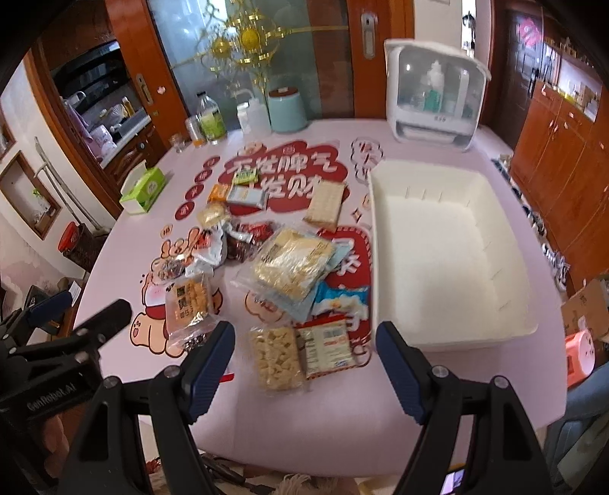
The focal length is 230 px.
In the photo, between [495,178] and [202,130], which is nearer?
[495,178]

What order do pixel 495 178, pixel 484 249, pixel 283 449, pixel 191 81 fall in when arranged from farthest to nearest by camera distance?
pixel 191 81 → pixel 495 178 → pixel 484 249 → pixel 283 449

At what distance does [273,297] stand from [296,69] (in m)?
0.676

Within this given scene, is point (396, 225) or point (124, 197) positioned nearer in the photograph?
point (396, 225)

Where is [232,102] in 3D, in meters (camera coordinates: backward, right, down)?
(-0.627, -0.245, -0.541)

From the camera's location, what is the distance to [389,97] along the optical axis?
0.466 m

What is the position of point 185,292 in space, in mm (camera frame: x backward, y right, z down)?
(-318, -182, 46)

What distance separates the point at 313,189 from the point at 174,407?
45.2 centimetres

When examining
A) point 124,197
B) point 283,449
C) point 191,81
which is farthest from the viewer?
point 191,81

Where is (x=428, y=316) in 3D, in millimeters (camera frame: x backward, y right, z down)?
(-294, 177, 77)

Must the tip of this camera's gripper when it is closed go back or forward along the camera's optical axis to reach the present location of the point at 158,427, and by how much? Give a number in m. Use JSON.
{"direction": "back", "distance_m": 0.082}

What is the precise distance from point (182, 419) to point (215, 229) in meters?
0.359

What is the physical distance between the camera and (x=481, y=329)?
26.5 cm

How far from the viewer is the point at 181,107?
1.971 feet

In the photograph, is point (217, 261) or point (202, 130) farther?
point (202, 130)

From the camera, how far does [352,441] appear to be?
0.730 feet

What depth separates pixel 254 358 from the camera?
27.7 centimetres

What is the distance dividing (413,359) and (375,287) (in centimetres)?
16.5

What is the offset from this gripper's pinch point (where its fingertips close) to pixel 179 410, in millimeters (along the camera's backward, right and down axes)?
(72, -43, 13)

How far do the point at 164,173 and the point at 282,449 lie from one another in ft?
2.602

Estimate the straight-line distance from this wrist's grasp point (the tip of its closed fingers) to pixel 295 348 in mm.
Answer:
170

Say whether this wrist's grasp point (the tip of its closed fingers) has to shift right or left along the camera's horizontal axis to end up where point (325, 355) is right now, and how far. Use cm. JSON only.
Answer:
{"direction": "right", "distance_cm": 2.4}

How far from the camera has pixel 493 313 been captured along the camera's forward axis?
271mm

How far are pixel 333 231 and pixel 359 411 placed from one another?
0.284 meters

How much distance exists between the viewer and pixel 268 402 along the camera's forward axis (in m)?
0.263

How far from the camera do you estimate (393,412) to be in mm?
235

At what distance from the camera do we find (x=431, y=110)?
0.427 m
